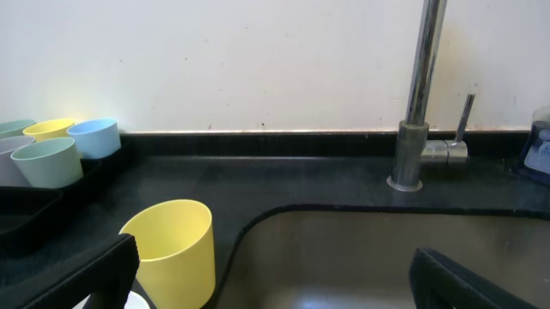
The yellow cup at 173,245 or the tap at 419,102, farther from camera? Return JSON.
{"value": "tap"}

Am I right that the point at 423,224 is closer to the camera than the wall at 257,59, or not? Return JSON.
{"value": true}

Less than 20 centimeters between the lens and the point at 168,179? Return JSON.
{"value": false}

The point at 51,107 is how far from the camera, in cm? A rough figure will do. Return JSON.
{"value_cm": 54}

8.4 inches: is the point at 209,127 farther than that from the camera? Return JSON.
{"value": true}

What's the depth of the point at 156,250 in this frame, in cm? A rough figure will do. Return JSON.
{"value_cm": 26}

